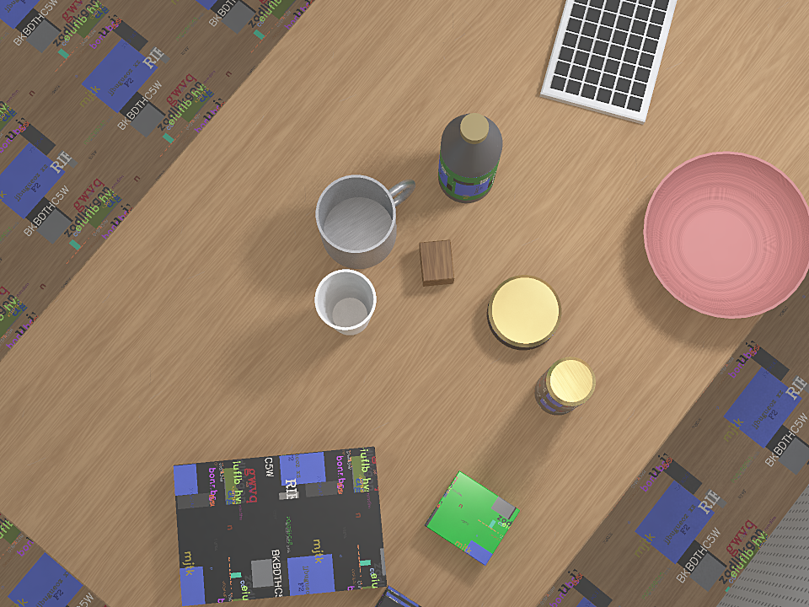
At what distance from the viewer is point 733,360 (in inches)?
89.03

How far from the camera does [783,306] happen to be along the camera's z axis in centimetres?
227.7

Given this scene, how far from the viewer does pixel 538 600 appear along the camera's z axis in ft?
4.735

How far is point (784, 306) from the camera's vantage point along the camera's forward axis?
7.471ft

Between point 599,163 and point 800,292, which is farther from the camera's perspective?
point 800,292

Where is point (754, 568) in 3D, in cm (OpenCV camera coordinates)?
(59.3, 44.9, 214.7)

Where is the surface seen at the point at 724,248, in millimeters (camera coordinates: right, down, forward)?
(380, -66, 1506)

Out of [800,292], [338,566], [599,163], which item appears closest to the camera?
[338,566]

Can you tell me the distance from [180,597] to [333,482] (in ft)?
0.717

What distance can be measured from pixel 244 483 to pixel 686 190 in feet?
2.031

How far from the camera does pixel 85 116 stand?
2338 millimetres

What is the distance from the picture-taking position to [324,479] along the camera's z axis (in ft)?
4.716

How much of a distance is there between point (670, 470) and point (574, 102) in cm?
92.2

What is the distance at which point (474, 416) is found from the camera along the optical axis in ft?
4.849

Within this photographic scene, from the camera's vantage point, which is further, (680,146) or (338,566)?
(680,146)

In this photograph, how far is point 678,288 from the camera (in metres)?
1.477

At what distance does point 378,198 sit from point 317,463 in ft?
1.039
